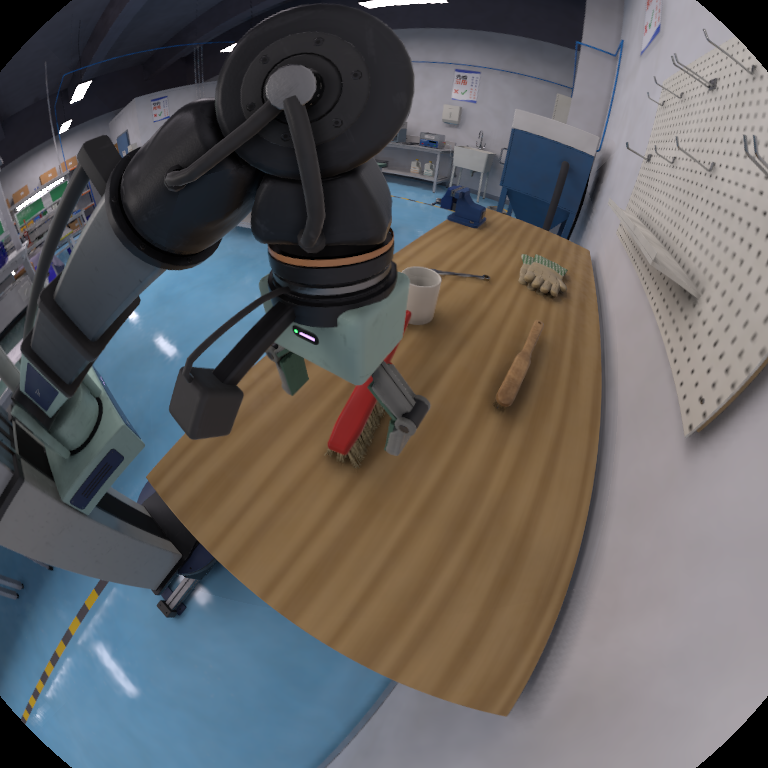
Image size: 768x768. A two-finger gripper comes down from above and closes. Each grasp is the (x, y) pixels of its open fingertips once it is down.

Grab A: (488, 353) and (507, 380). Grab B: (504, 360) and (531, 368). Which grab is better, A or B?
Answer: B

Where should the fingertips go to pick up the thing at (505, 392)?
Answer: [[509, 359], [531, 371]]

